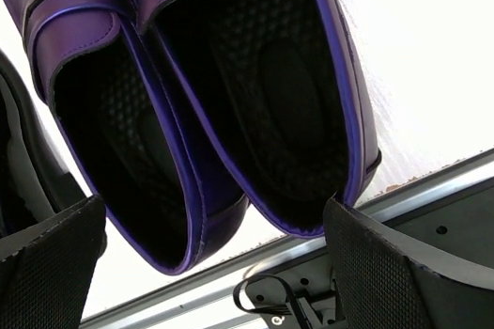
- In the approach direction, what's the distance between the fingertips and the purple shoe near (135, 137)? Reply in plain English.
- The purple shoe near (135, 137) lies ahead of the gripper tips, along the gripper axis, by 3.0 in.
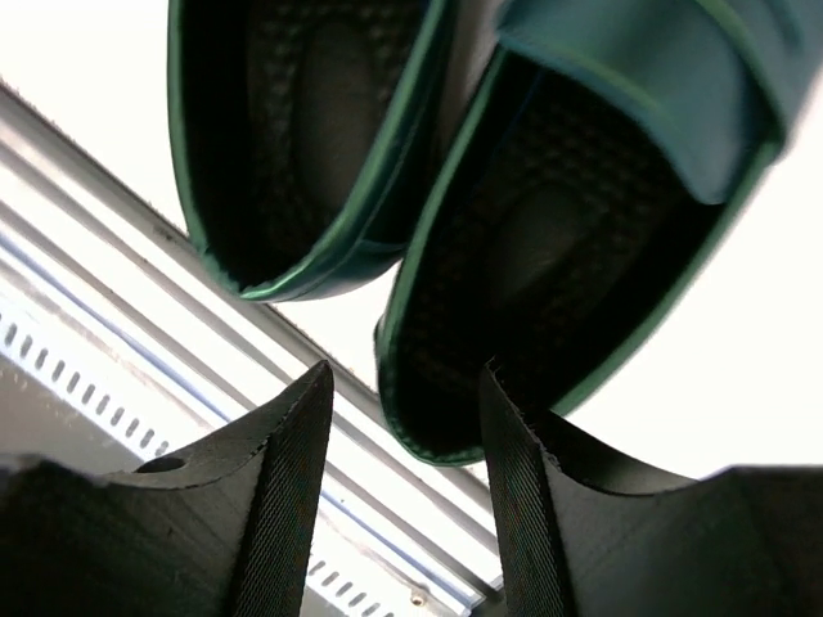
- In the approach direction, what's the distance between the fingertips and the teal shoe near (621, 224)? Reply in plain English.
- The teal shoe near (621, 224) lies ahead of the gripper tips, along the gripper axis, by 2.4 in.
